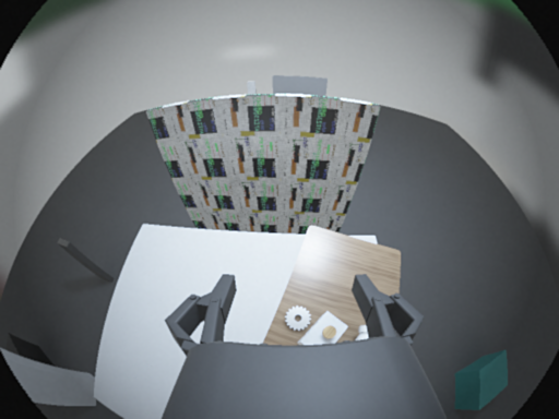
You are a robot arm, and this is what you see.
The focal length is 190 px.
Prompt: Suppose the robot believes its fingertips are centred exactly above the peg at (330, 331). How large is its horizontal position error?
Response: about 76 mm

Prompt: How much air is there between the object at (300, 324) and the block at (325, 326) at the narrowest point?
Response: about 8 mm

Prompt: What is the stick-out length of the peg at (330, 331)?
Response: about 10 mm

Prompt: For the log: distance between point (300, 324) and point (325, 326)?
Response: about 77 mm

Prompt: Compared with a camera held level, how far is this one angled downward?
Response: about 49 deg

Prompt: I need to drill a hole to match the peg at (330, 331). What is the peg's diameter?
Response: about 24 mm

